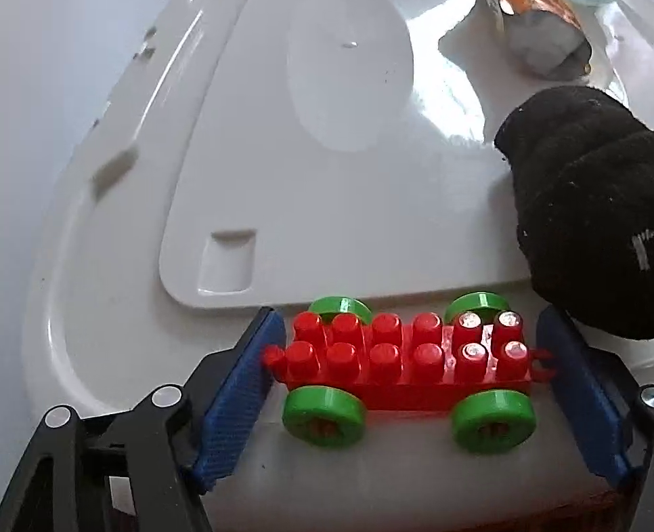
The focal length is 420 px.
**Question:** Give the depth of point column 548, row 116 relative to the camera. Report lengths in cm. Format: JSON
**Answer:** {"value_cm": 10.0}

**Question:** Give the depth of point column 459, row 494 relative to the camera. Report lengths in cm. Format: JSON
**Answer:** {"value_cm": 9.3}

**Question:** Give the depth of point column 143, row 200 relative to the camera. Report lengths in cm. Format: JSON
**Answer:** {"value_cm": 17.1}

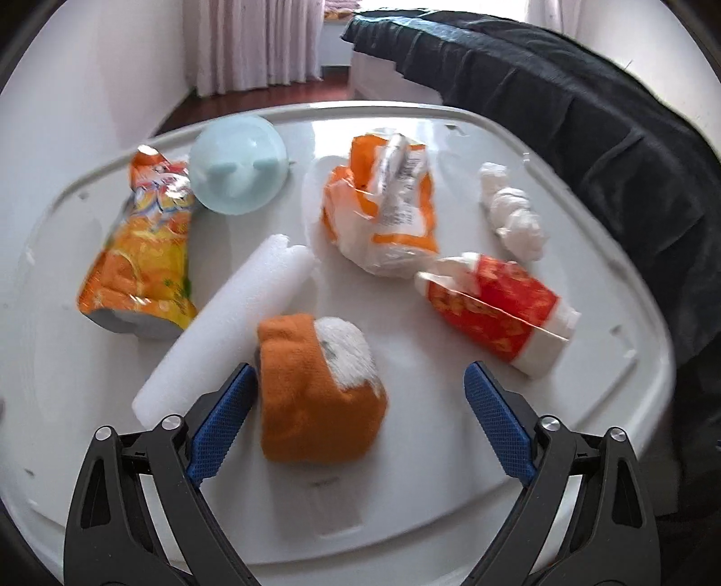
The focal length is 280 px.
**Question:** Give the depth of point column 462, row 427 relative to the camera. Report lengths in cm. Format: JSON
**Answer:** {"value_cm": 11.2}

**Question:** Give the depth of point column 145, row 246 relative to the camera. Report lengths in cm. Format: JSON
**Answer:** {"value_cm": 10.8}

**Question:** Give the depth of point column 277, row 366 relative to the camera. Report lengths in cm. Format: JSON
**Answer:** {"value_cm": 8.4}

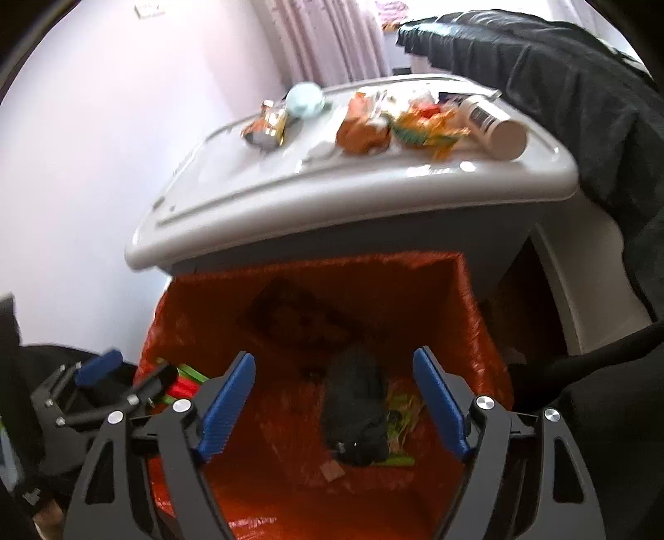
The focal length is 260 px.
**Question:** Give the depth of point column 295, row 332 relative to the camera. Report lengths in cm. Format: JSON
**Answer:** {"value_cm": 37.2}

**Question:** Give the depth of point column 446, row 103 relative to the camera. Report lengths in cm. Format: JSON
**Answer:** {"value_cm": 23.0}

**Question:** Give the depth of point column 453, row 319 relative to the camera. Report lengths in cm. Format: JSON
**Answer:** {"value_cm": 21.5}

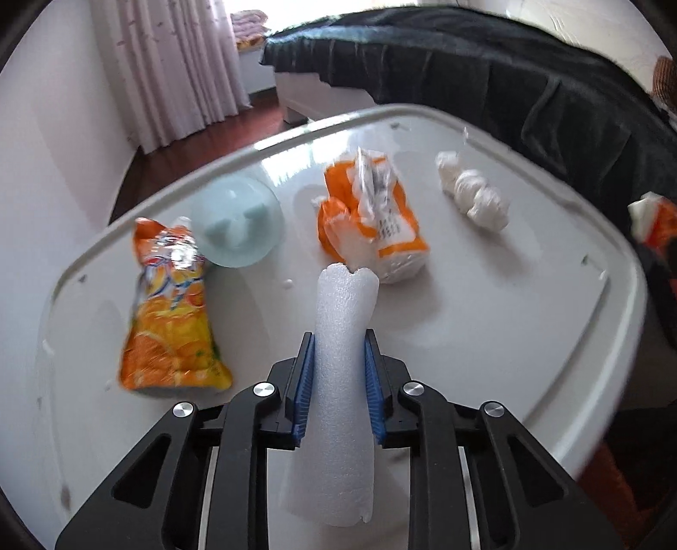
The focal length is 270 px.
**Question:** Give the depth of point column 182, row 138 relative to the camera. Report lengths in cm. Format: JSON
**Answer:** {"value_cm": 143.9}

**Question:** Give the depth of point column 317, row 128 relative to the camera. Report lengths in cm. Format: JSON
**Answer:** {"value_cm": 32.3}

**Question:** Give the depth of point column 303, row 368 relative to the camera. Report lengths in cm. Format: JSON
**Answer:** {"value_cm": 9.4}

